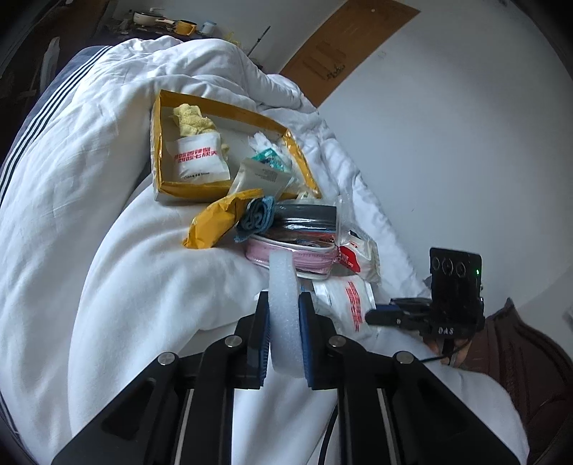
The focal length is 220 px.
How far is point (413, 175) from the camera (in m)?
1.43
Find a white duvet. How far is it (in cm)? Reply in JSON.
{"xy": [102, 289], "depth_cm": 12.8}
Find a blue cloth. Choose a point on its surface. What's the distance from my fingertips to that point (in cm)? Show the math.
Where the fingertips would meet: pixel (284, 298), depth ≈ 13.1 cm
Blue cloth: pixel (257, 218), depth ≈ 22.4 cm
Forward = object depth - fingertip depth = 22.4 - 13.1 = 9.3 cm
Right of the fingertips ≈ -2.8 cm
Down from the fingertips ≈ -5.7 cm
Total distance = sqrt(forward^2 + right^2 + down^2) = sqrt(9.3^2 + (-2.8)^2 + (-5.7)^2) = 11.3 cm
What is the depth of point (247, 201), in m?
0.20
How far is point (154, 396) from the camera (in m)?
0.04
